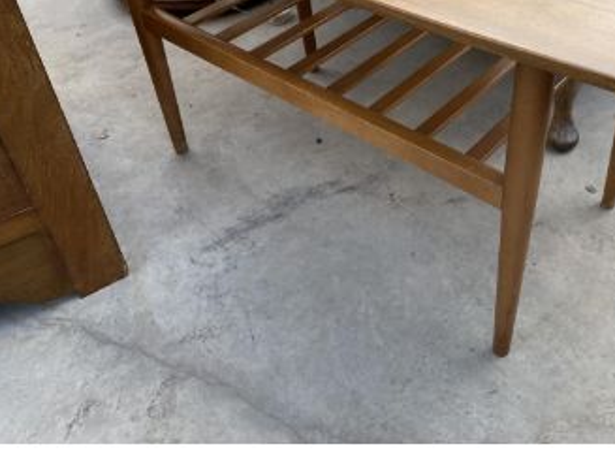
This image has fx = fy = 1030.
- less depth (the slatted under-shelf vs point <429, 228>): slatted under-shelf
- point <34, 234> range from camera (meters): 1.54
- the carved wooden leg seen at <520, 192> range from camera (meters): 1.35
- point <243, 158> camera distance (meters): 1.89
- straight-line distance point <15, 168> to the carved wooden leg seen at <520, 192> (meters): 0.71
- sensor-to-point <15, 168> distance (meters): 1.46
